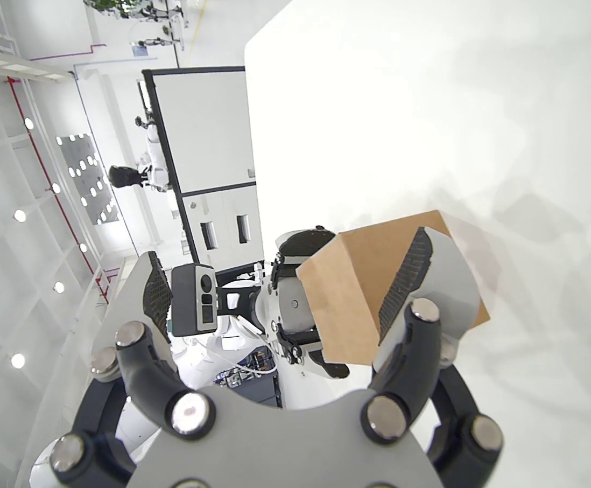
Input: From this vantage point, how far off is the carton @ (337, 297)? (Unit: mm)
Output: 166 mm.
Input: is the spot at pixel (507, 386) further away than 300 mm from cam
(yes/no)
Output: No.
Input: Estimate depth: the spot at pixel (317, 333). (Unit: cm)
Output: 25.8 cm.
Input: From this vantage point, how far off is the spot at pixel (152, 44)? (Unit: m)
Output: 4.415 m.
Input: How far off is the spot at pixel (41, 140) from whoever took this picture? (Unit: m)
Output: 4.444 m.
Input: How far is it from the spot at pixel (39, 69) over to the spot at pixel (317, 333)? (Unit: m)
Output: 6.591 m.
